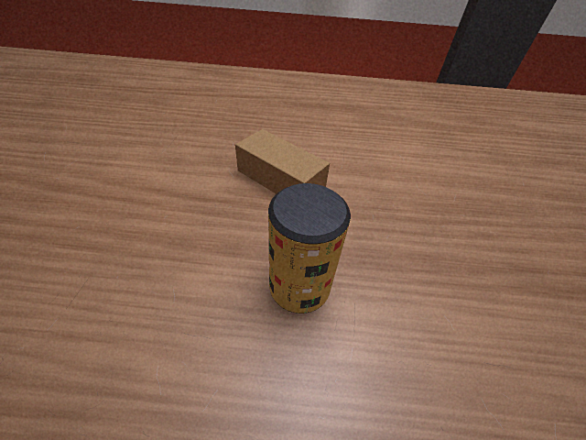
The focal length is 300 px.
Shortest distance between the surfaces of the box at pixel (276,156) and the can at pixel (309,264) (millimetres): 84 mm
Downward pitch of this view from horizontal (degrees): 47°
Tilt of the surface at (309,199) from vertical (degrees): 90°
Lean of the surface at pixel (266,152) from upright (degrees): 90°
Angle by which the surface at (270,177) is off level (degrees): 90°
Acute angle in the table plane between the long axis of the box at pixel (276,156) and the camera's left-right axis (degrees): 39°
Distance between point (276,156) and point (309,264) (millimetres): 210 mm
